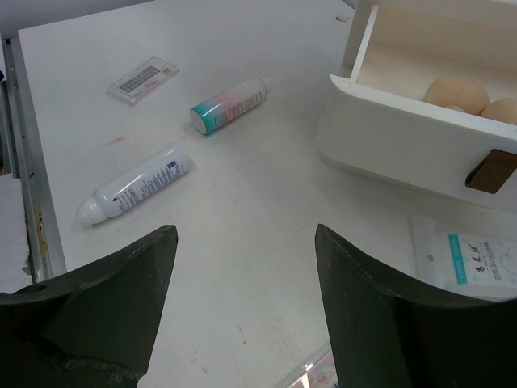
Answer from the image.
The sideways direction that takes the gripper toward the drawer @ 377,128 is right.
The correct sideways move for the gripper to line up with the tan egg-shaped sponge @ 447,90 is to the right.
